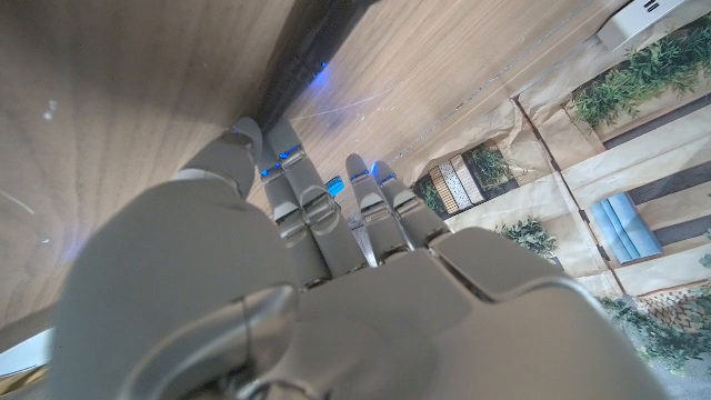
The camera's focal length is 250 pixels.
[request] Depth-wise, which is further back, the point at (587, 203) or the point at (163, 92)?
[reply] the point at (587, 203)
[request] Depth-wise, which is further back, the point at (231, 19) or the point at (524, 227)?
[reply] the point at (524, 227)
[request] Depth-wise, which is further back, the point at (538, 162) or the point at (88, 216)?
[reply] the point at (538, 162)
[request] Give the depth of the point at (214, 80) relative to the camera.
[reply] roughly 10.4 centimeters
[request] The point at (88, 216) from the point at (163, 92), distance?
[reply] roughly 8.8 centimeters
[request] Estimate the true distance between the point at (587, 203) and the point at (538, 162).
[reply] roughly 11.4 centimeters
